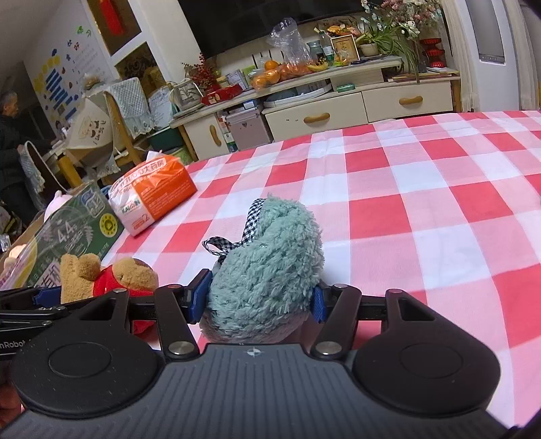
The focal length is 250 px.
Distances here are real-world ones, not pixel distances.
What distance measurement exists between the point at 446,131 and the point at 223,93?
47.56 inches

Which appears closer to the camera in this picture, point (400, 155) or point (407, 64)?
point (400, 155)

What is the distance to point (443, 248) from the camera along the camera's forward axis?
14.9cm

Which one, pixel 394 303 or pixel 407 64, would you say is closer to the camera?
pixel 394 303

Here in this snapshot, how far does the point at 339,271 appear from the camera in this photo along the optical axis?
6.92 inches

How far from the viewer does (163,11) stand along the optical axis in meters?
1.20

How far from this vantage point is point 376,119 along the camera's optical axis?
111.3 centimetres

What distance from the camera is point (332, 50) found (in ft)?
3.57

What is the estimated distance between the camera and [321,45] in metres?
1.14

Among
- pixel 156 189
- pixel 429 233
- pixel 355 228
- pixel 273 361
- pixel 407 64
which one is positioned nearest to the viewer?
pixel 273 361

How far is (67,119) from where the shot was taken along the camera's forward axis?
1983mm

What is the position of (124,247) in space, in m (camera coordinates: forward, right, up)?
(0.323, -0.187, -0.048)

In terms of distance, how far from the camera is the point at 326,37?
1094mm

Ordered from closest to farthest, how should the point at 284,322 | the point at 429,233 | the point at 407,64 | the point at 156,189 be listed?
the point at 284,322
the point at 429,233
the point at 156,189
the point at 407,64

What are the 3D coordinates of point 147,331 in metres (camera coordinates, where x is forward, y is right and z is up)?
(0.166, -0.083, -0.090)

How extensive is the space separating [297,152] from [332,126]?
96.1cm

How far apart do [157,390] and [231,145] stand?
4.837ft

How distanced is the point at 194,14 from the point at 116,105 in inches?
29.37

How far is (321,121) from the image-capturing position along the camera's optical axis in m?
1.20

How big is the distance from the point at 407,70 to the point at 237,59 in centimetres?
99.0

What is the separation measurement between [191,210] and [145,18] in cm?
176.4

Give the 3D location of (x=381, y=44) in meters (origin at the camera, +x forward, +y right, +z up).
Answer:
(0.989, 0.653, 0.890)

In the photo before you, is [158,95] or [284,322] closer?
[284,322]
